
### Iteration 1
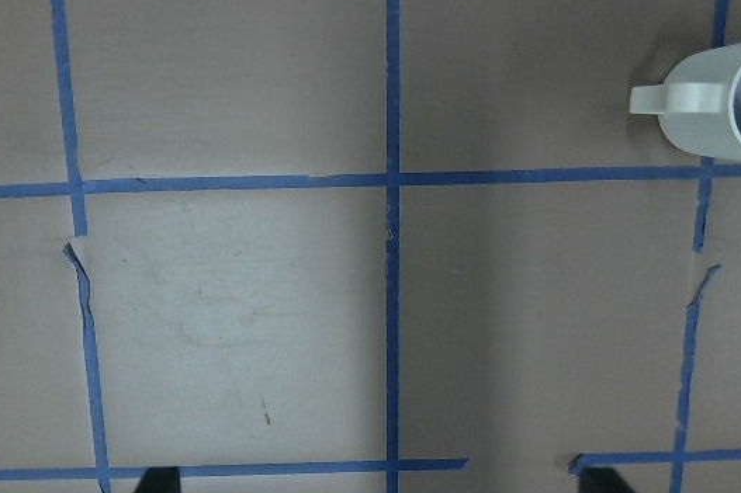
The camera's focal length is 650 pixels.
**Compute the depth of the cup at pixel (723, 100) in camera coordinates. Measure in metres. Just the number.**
0.399

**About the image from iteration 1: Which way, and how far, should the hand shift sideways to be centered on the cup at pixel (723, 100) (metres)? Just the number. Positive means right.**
0.230


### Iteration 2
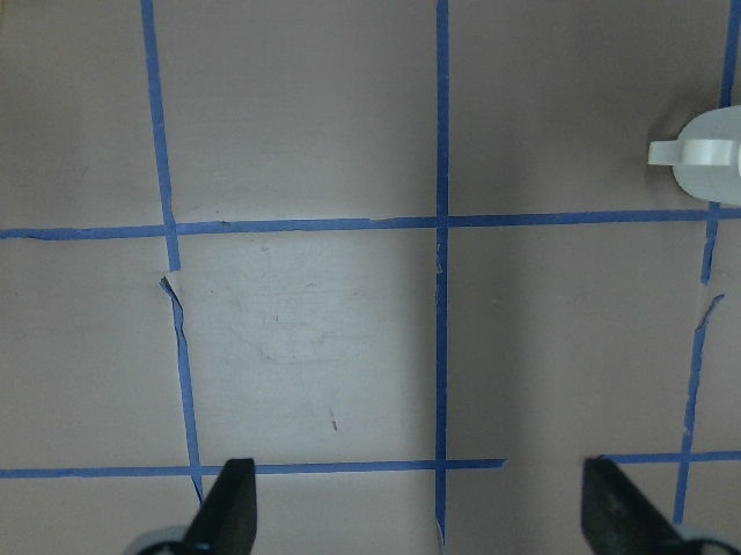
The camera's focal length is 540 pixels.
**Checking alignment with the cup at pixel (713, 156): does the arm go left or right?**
right

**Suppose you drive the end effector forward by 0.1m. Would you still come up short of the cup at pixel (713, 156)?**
Yes.

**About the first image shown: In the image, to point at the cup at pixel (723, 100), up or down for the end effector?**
up

